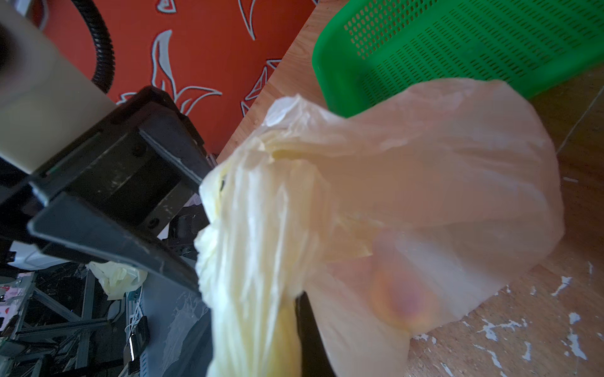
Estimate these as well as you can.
The camera depth at point (454, 357) is 22.3 centimeters.
The Euclidean distance from point (326, 68) to point (541, 308) measures 36.8 centimeters.
Judging by eye, point (495, 320) is 21.3 centimeters from the camera.
The Euclidean distance from point (460, 334) to point (495, 320) measures 3.6 centimeters.
Between point (326, 68) and point (205, 69), the one lying at greater depth is point (205, 69).
The distance separating point (224, 76) and point (205, 69) is roughly 5.1 centimeters.
Point (460, 334) sits 22.5 centimeters from the camera.
